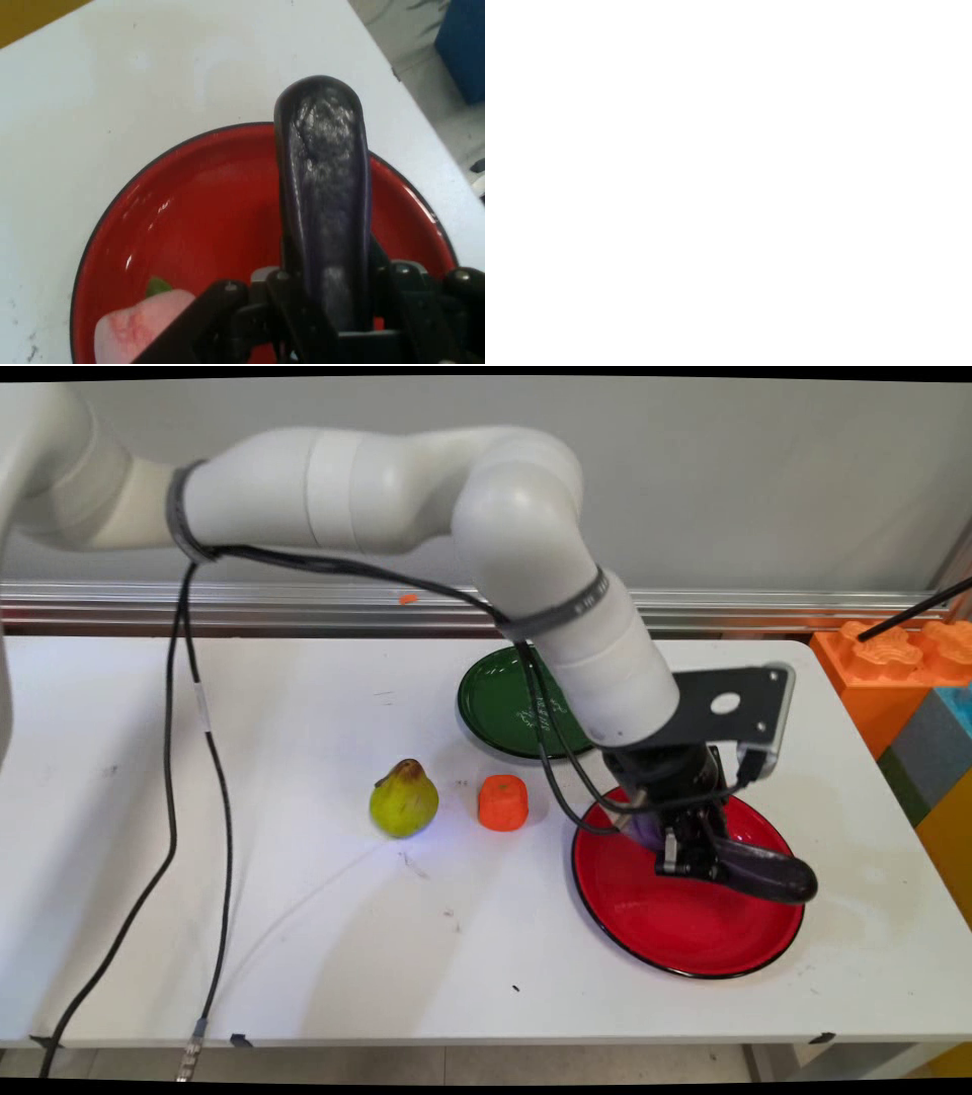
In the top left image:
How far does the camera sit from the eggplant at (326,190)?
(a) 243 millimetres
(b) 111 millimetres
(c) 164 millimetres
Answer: c
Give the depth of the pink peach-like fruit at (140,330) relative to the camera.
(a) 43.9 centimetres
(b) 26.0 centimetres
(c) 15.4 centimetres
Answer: b
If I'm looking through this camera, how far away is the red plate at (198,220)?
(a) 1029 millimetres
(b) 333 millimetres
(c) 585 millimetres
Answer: b
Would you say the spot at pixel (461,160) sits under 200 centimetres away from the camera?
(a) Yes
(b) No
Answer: a
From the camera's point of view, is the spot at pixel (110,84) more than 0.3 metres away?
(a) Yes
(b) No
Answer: a
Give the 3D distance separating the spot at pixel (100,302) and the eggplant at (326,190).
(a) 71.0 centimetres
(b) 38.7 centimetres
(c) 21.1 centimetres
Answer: c
